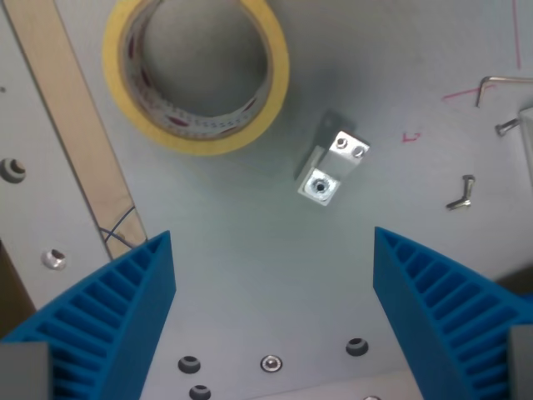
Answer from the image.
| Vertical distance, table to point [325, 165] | 2.5 cm |
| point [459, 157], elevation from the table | 0.0 cm |
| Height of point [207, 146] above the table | 5.2 cm |
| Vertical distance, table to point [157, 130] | 5.1 cm |
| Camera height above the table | 33.1 cm |
